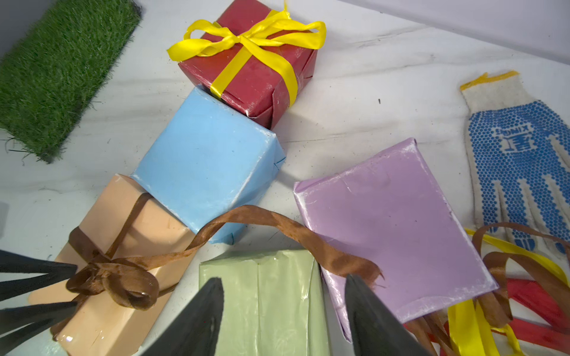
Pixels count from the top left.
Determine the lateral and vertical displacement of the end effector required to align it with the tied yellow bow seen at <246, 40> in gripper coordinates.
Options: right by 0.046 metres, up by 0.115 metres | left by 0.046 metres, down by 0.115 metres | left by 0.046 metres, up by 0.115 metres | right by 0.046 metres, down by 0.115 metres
left by 0.046 metres, up by 0.115 metres
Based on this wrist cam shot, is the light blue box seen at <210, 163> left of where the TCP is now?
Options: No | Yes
Yes
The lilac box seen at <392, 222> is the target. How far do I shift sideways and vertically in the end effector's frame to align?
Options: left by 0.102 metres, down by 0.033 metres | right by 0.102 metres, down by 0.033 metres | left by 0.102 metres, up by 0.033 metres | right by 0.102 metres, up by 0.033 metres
right by 0.102 metres, down by 0.033 metres
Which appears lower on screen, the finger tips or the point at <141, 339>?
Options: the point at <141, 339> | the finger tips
the point at <141, 339>
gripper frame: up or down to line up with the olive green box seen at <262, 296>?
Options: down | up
down
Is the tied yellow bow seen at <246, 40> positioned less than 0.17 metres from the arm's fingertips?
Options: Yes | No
No
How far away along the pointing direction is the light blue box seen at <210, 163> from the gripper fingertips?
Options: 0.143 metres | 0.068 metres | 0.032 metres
0.143 metres
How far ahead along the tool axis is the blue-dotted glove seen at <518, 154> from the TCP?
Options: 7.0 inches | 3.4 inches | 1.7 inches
7.0 inches
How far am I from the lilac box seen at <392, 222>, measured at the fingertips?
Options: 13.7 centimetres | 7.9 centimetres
13.7 centimetres
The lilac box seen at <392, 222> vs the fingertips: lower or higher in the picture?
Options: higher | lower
higher
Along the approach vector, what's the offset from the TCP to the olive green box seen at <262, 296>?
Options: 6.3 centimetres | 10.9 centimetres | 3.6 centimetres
6.3 centimetres
